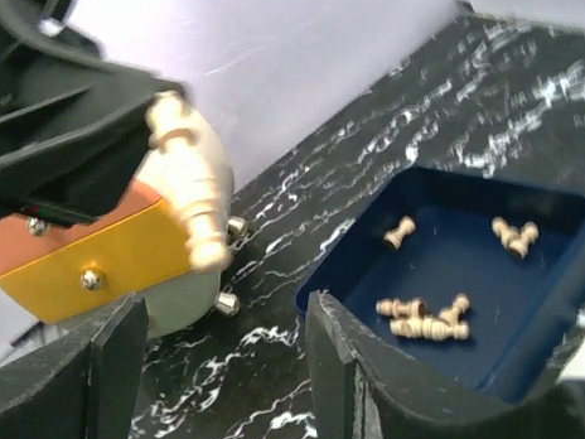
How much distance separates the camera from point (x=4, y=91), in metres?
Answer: 0.222 meters
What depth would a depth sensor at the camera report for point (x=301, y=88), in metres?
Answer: 0.797 meters
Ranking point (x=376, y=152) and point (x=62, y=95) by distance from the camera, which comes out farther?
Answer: point (x=376, y=152)
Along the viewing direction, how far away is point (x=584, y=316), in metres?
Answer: 0.407 meters
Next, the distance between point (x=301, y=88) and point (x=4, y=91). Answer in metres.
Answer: 0.605 meters
